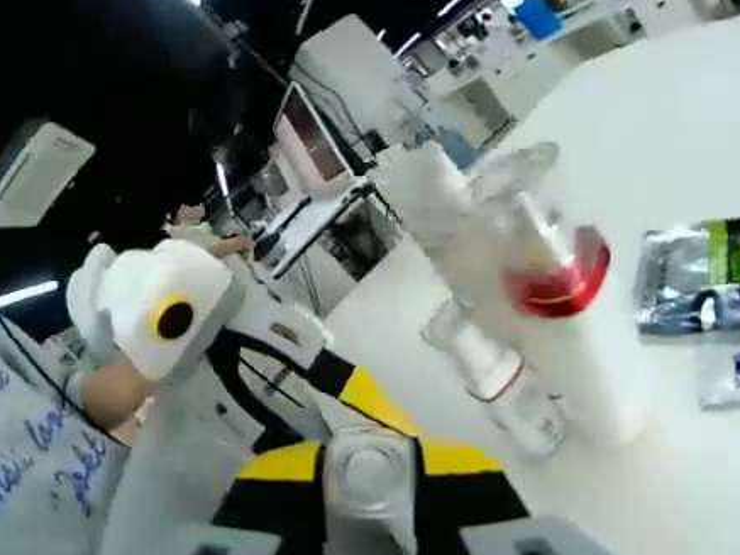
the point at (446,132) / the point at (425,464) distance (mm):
3622
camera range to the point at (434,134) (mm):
3490
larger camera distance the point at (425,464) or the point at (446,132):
point at (446,132)
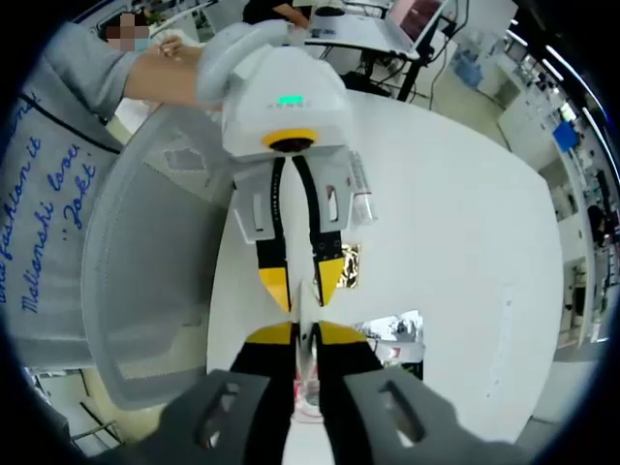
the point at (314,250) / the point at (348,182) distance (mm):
57
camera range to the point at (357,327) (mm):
259
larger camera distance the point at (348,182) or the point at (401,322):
point at (401,322)
